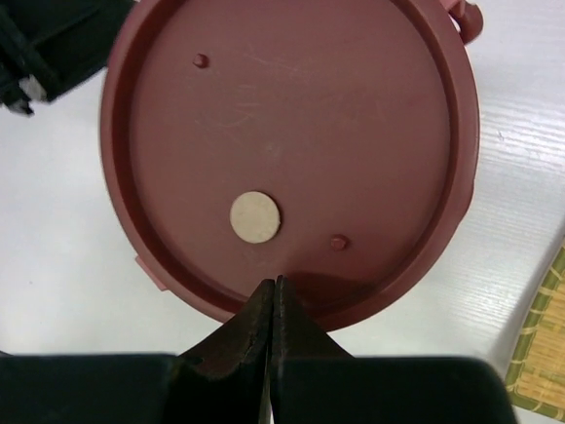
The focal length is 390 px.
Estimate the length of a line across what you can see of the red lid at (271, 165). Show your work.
Actual span: about 14.4 cm
Edge pixels: (103, 165), (475, 165)
Span in pixels = 475 - 103 = 372 px
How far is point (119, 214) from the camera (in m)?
0.17
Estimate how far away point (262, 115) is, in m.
0.14
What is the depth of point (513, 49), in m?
0.25
